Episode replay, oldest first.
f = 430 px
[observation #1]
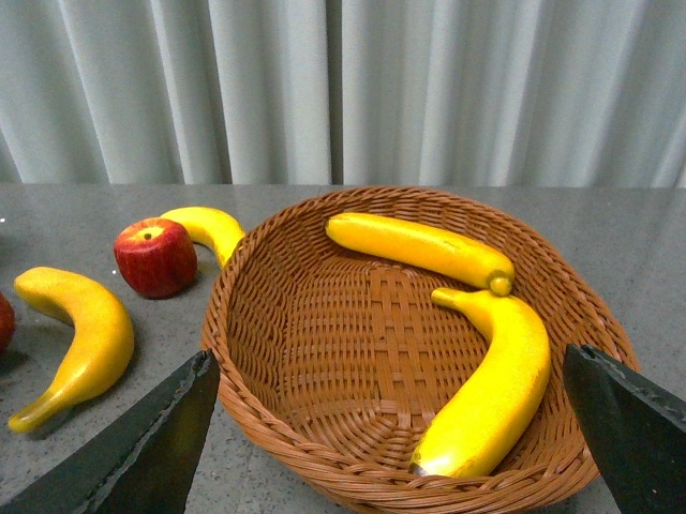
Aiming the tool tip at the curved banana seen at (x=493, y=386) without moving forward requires 0.075 m to the right and 0.108 m down.
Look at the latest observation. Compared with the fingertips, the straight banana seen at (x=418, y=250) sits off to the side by 0.059 m to the right.
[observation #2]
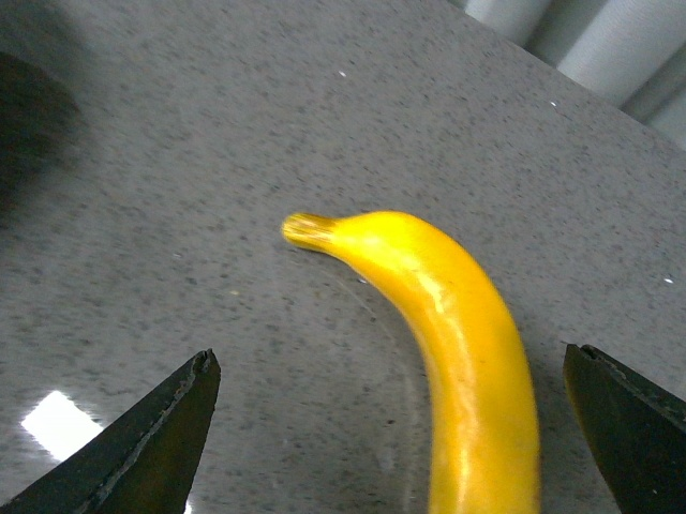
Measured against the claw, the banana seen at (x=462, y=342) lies right.
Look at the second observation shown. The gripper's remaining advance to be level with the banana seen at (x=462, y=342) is 0.047 m.
